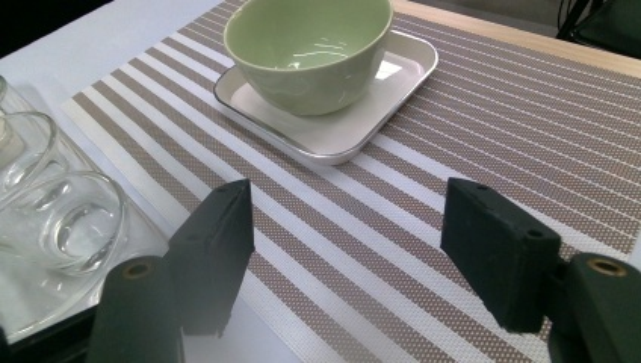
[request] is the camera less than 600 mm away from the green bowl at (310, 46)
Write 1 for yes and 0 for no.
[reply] 1
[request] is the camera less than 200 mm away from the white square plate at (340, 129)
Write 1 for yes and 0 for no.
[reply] 0
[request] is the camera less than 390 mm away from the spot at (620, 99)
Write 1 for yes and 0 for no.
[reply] 1
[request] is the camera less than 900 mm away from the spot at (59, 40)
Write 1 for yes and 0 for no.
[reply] 1
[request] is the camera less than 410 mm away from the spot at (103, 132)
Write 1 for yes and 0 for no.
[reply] 1
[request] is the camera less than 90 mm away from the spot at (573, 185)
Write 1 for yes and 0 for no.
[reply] 0
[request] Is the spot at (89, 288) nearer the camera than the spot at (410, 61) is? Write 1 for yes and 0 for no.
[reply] 1
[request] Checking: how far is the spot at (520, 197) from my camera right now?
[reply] 202 mm
